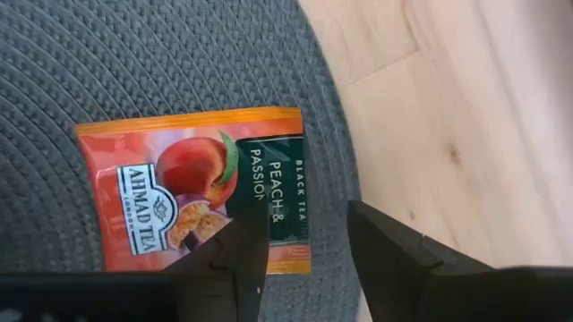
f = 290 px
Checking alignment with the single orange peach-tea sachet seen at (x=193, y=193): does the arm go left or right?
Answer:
Left.
